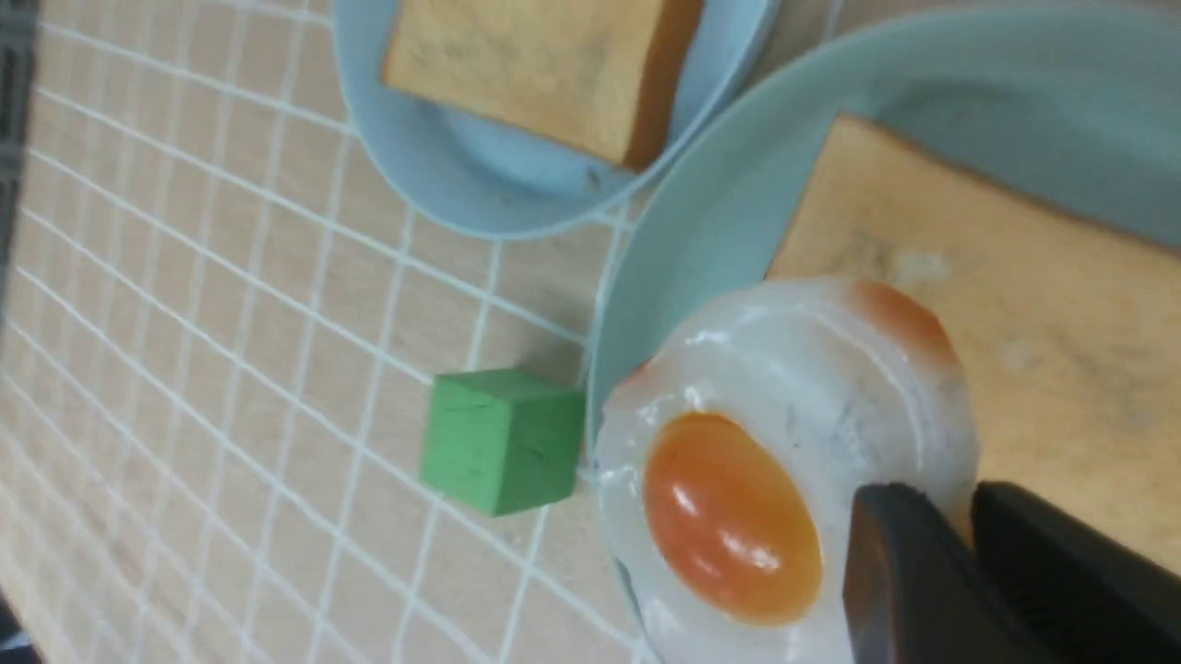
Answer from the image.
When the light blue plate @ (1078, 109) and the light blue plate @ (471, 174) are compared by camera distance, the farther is the light blue plate @ (471, 174).
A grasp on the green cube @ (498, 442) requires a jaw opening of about 0.048 meters.
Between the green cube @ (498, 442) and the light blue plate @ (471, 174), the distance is 0.102 meters.
